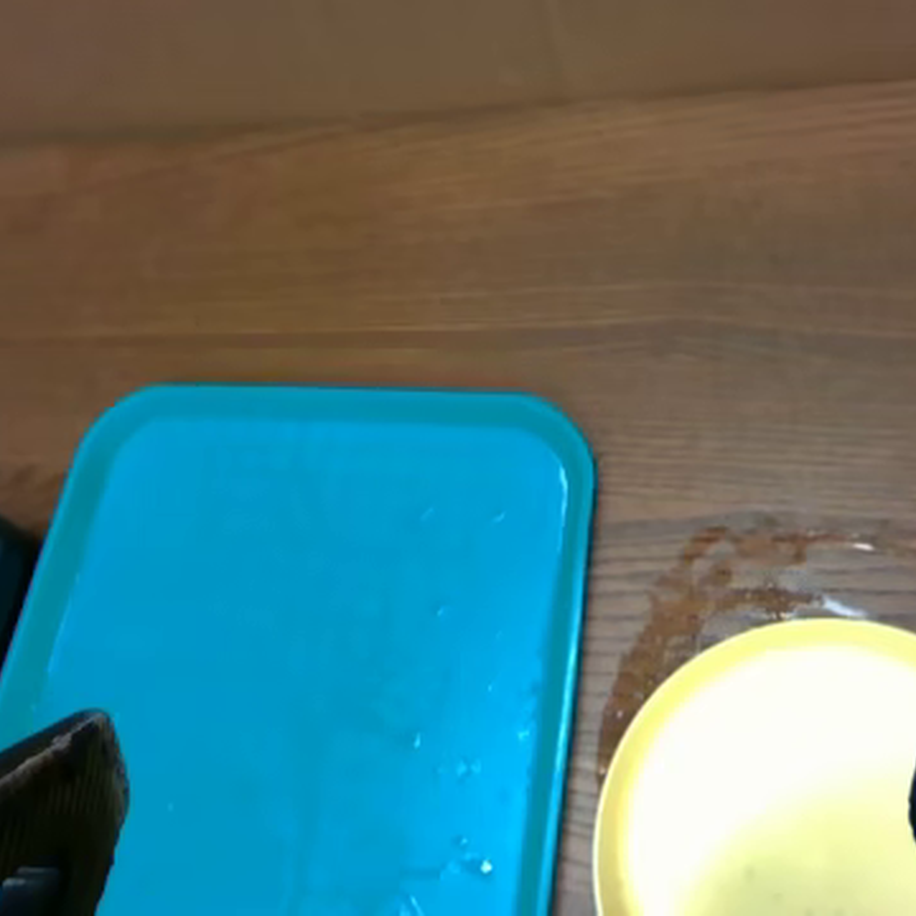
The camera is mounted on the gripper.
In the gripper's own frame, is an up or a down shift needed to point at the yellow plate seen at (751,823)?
down
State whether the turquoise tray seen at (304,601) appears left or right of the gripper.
left
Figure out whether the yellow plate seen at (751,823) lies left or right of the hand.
right
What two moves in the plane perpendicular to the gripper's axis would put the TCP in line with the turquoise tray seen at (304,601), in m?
left: 0.110 meters, down: 0.173 meters
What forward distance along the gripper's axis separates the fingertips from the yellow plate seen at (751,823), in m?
0.168 meters
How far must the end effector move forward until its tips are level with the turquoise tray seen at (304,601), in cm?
28.1 centimeters
